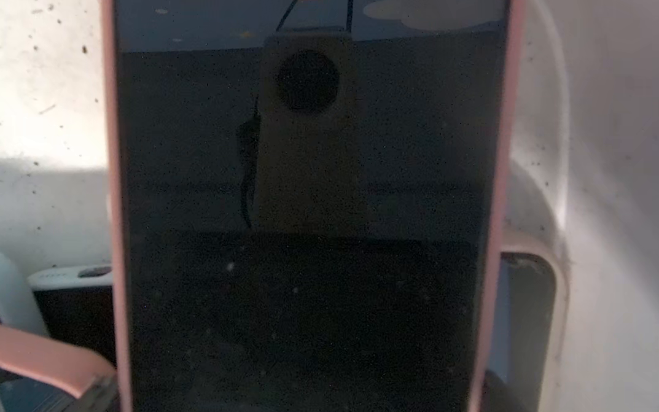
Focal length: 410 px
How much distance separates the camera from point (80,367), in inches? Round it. 4 in
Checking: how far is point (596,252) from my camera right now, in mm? 118 mm
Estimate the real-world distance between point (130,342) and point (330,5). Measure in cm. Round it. 7 cm
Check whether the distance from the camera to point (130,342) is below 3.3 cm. No
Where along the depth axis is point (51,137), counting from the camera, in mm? 111 mm
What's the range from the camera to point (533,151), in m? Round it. 0.12 m
